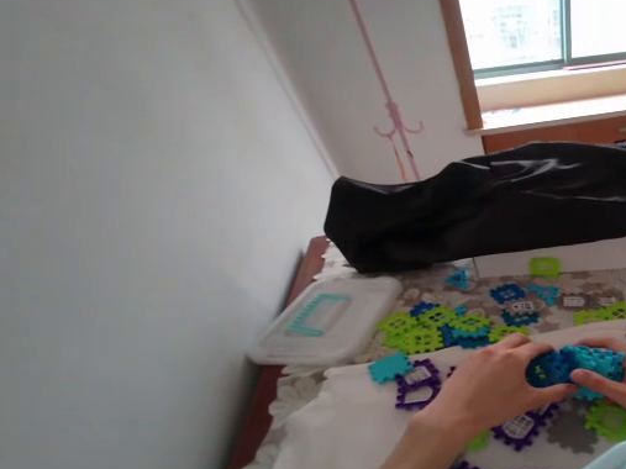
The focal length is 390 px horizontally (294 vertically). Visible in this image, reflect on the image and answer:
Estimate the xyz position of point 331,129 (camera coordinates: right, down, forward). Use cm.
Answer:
(8.1, -51.4, 169.0)

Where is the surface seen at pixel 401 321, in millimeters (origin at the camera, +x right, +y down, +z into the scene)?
(121, 177, 619)

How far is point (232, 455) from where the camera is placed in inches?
20.56

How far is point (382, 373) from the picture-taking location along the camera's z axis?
0.50m

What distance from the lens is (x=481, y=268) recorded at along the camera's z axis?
2.173ft

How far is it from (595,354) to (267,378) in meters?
0.47

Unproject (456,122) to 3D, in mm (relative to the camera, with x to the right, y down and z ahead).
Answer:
(573, -655, 1722)

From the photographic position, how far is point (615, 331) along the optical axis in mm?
400

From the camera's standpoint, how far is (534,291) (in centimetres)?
56.7

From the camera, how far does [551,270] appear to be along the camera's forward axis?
0.59 metres

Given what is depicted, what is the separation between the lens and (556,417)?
0.34 m

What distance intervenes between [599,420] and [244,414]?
1.486 ft

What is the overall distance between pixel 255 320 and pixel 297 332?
9.0cm

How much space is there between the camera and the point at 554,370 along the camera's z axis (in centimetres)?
33.8

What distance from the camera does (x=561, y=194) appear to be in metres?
0.50
